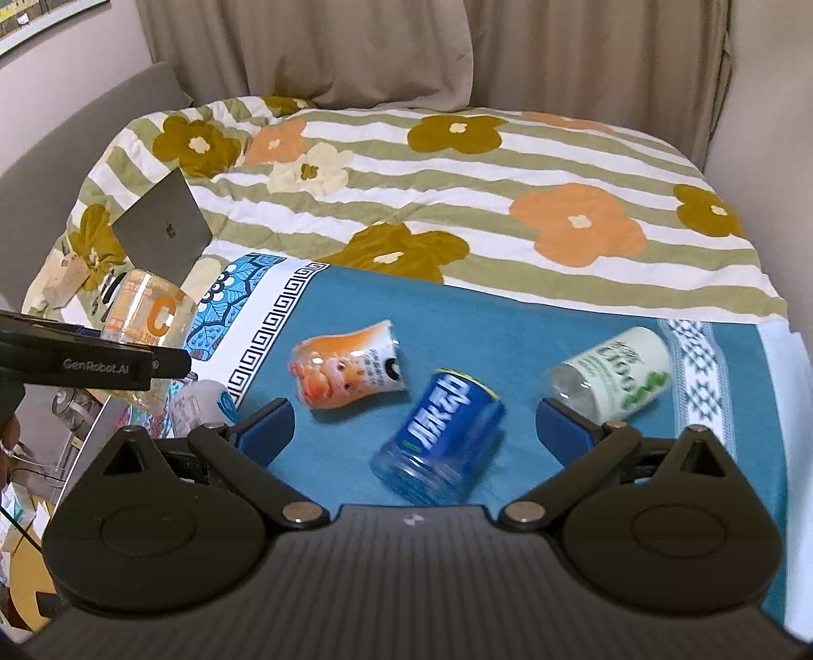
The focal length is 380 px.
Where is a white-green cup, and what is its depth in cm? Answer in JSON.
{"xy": [617, 373], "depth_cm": 23.9}
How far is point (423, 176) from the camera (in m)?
0.855
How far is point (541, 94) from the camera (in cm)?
110.6
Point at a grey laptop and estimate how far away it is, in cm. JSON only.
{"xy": [162, 234], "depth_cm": 65.0}
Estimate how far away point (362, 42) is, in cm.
105.4
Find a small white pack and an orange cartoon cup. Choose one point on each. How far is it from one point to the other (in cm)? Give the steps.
Small white pack: pixel (201, 406), depth ≈ 25.4 cm
Orange cartoon cup: pixel (351, 373), depth ≈ 27.5 cm
Offset in the image plane ≈ 12.1 cm
Depth offset = 27.5 - 25.4 = 2.1 cm
Straight-line distance = sqrt(offset in the image plane^2 + depth offset^2) = sqrt(12.1^2 + 2.1^2) = 12.3 cm
